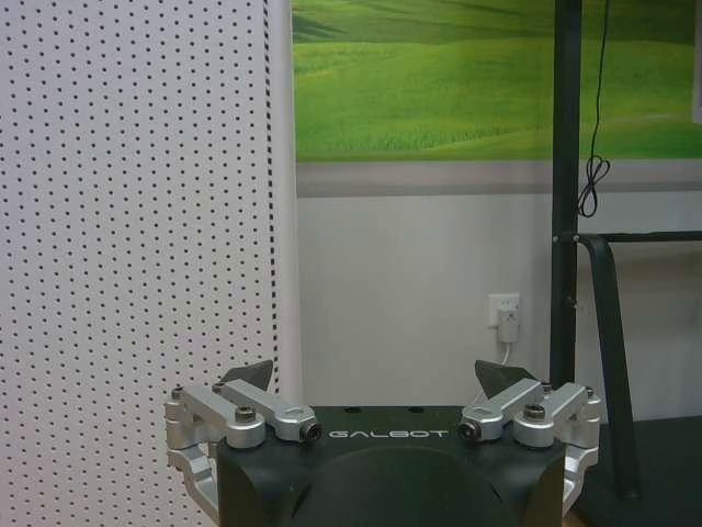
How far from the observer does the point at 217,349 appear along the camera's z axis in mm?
540

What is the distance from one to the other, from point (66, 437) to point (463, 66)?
3.577ft

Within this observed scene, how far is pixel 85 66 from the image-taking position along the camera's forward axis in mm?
504

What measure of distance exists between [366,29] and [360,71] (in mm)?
103

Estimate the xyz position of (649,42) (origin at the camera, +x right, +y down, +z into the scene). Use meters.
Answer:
(0.765, -0.583, 1.104)

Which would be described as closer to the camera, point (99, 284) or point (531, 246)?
point (99, 284)

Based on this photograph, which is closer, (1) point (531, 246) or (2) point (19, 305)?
(2) point (19, 305)

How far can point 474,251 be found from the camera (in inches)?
43.49

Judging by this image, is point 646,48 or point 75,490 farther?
point 646,48

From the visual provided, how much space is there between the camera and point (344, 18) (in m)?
1.03

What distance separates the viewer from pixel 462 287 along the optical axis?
3.637ft

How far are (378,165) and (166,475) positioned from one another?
796 mm

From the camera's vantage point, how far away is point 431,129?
42.21 inches

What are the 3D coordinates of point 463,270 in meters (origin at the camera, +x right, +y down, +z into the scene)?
(0.283, 0.004, 1.106)

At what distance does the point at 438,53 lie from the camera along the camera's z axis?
106.0 cm

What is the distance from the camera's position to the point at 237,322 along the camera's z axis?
1.773 ft

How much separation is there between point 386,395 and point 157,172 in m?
0.81

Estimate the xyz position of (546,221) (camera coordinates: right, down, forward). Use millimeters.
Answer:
(503, -124, 1117)

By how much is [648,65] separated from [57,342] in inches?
55.49

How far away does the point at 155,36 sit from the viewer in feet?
1.67

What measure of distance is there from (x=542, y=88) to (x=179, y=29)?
3.003 feet
